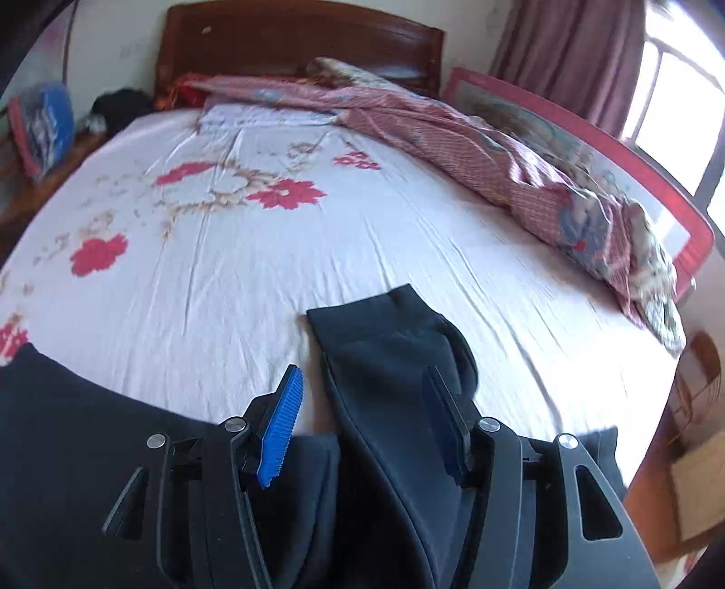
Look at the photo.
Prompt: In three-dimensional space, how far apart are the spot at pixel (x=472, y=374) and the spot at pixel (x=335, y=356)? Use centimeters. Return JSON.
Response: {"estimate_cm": 12.1}

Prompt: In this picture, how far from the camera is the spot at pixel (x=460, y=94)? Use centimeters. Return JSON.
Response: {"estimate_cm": 127.5}

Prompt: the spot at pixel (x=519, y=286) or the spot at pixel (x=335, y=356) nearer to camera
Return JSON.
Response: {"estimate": "spot at pixel (x=335, y=356)"}

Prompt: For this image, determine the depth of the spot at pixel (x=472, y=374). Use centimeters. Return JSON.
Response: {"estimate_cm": 22.9}

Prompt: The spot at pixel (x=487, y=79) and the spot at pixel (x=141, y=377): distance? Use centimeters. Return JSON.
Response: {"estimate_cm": 179.1}

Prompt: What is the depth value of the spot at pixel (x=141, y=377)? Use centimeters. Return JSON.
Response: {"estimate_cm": 16.7}

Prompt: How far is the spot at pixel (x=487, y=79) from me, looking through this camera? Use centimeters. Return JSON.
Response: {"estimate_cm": 105.3}

